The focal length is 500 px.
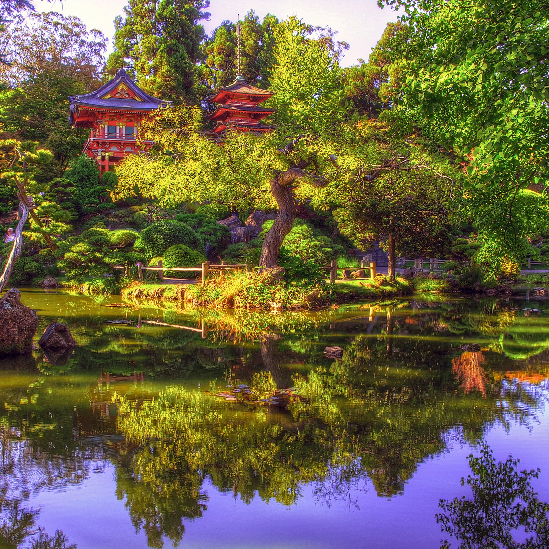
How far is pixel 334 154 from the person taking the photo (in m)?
13.6

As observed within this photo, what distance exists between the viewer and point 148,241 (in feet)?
61.6

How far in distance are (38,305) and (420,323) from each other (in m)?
10.3

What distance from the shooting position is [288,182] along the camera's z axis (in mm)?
14539

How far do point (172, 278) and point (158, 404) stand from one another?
13076mm

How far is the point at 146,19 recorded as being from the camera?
35.6 metres

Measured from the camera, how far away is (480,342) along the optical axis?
30.7 ft

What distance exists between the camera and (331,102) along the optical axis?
13.5 meters

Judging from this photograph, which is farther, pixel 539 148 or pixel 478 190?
pixel 478 190

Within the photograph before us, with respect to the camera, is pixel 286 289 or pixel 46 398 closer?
pixel 46 398

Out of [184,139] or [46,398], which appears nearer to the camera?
[46,398]

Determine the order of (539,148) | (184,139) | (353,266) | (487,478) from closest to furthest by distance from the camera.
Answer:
1. (487,478)
2. (539,148)
3. (184,139)
4. (353,266)

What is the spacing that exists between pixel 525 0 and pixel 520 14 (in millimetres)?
103

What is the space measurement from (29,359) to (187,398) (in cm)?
333

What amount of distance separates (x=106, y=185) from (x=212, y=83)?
48.9 feet

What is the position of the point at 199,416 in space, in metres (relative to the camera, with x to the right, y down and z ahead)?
(-0.76, 1.44, 5.04)

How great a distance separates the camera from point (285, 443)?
14.3ft

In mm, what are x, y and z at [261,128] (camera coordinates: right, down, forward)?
(-683, -7654, 26109)

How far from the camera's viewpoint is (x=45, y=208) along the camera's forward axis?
15.1 m

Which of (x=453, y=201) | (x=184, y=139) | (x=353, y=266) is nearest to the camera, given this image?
(x=453, y=201)

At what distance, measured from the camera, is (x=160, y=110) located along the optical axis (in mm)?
15828

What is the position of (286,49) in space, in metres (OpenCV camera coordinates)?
(0.32, -6.27, 13.82)

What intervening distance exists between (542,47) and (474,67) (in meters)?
0.62
